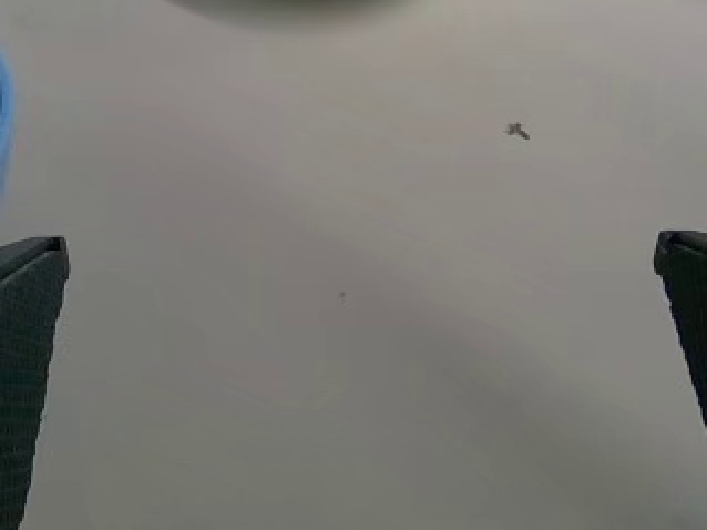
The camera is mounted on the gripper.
Operator: Please tell me the depth of pixel 393,29 as seen from the camera. Use mm. Return JSON.
Robot: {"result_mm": 339}
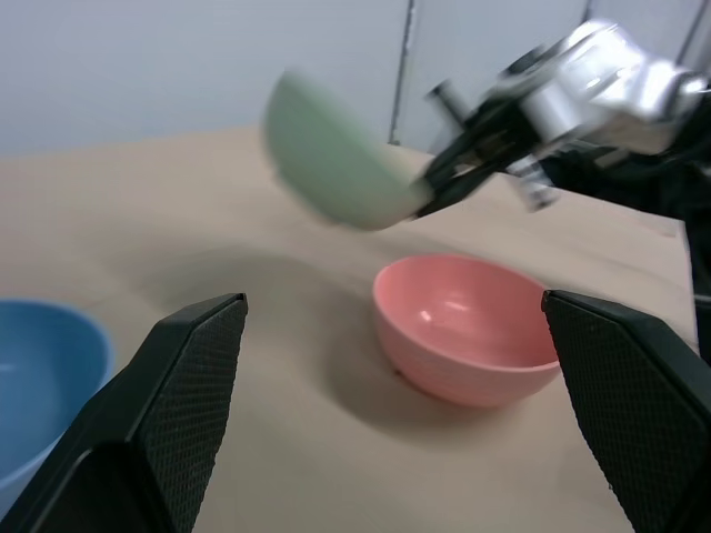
Operator: Please tell me the depth of pixel 662,482 as seen from the camera. Use mm. Return JSON.
Robot: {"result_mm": 64}
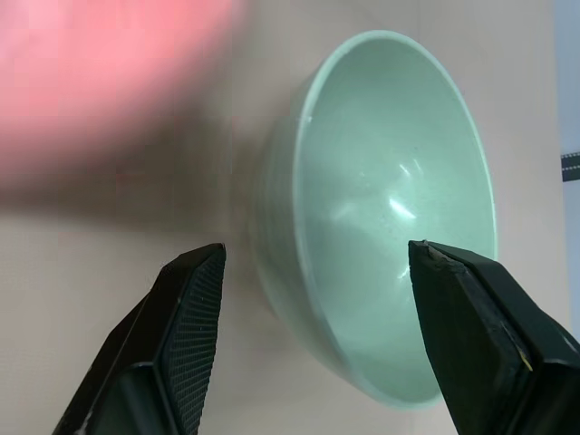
Operator: Please tell me the depth of pixel 434,88 as seen from the camera. Use mm. Return JSON.
Robot: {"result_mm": 183}
